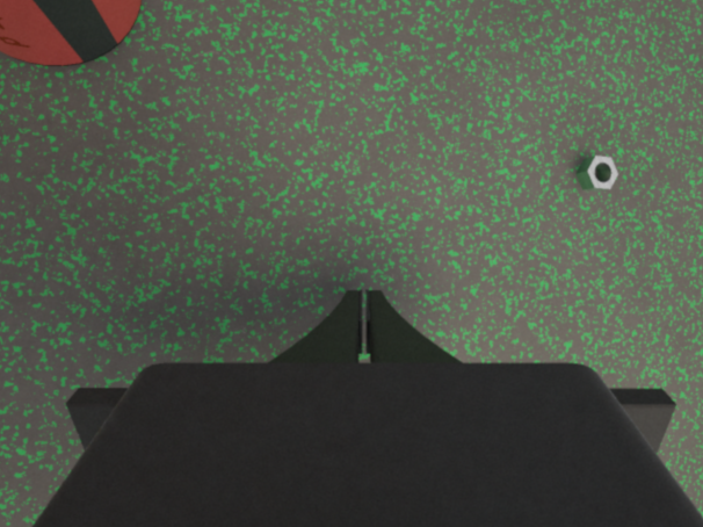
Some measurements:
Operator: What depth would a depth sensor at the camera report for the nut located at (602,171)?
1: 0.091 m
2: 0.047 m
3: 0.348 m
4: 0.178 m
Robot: 4
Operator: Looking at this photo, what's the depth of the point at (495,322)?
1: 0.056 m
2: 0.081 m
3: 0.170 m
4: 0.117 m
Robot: 3
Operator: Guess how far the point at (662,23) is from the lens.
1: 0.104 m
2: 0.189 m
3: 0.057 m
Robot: 2
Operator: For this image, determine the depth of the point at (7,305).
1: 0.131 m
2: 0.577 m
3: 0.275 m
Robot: 1
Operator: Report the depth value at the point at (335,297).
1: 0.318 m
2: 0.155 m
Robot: 2
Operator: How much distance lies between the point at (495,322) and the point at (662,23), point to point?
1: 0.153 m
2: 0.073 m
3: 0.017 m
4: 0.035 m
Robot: 1
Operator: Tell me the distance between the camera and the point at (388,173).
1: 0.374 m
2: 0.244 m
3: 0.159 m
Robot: 3
